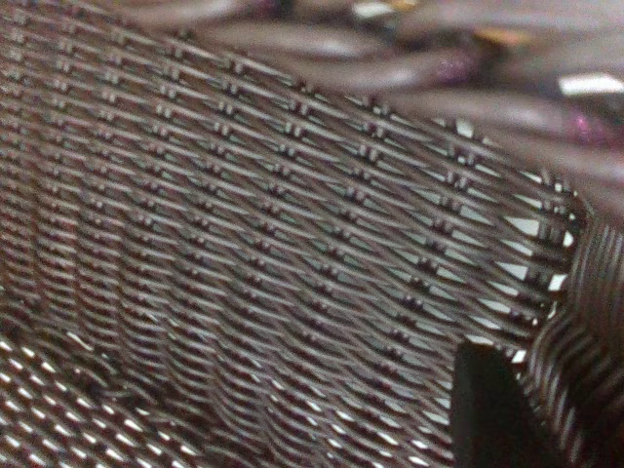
Depth check: which is nearer the camera, pixel [512, 442] or pixel [604, 378]?
pixel [512, 442]

How far would I have to move to get from pixel [604, 378] to pixel [616, 392] in a straight line? [mm]
~5 mm

how far away is pixel [616, 392] from the camera in this shot
[mm]
~115 mm

How much distance separates the camera from pixel [486, 372]? [mm]
~110 mm

Is pixel [596, 425] nearer than 84 mm to the camera or not? (yes/no)
no

pixel [620, 371] further than 60 mm from cam
(yes/no)
yes

What is the distance between the camera and pixel [505, 428]? [mm]
~92 mm

Measure pixel [505, 428] to pixel [486, 372], straight line. [mm]
~18 mm

